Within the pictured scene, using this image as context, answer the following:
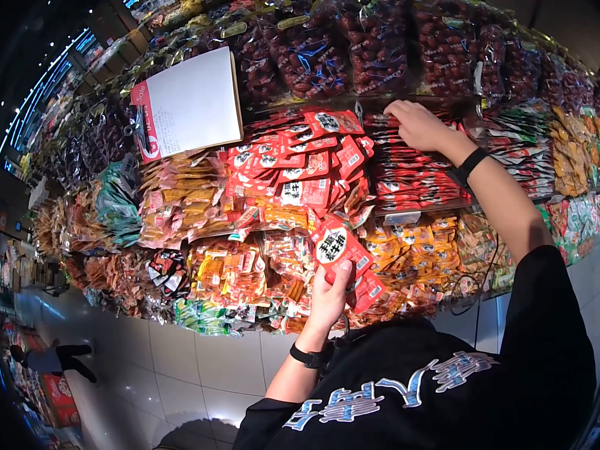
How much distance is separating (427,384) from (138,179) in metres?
0.753

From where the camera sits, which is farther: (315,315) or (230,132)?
(230,132)

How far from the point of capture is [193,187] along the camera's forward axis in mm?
471

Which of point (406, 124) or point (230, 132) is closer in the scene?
point (406, 124)

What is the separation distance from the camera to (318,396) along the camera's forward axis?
26.9cm

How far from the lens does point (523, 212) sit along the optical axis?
204 mm

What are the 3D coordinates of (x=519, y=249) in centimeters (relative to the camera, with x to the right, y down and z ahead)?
(31.0, 3.7, 21.4)

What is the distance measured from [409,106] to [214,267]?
69.2cm

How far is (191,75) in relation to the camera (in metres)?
0.379

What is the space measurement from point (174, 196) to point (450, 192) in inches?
25.22

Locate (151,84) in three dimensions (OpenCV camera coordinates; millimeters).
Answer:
(-354, -322, 379)

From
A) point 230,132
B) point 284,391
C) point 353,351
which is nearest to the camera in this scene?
point 284,391

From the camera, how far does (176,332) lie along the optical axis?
5.319 ft

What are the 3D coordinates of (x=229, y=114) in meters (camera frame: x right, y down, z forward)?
(-0.146, -0.221, 0.415)

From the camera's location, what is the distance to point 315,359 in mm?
353

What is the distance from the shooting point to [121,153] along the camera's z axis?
504 millimetres

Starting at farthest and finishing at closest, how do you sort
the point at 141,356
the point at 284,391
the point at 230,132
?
the point at 141,356 > the point at 230,132 > the point at 284,391

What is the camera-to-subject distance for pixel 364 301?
38.0cm

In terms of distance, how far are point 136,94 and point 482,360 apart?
2.651 ft

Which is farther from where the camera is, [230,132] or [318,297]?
[230,132]

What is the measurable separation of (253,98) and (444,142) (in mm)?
385

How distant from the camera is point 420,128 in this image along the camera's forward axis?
13.82 inches

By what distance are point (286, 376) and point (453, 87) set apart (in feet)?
2.239
